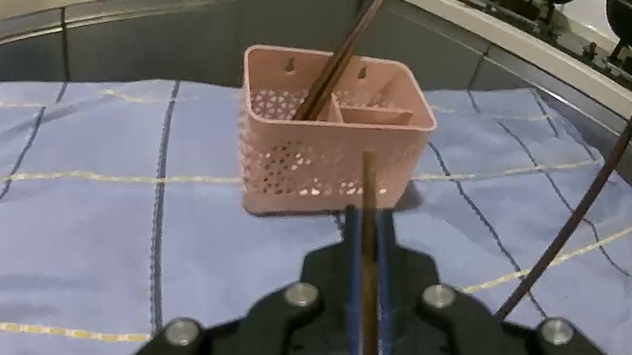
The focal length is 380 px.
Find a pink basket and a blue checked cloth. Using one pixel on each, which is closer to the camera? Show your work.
Pink basket: pixel (334, 149), depth ≈ 30.6 cm
Blue checked cloth: pixel (49, 224), depth ≈ 22.8 cm
Depths: 22.8 < 30.6
Answer: blue checked cloth
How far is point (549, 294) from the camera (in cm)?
33.2
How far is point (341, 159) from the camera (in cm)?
31.6
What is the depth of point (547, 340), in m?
0.061
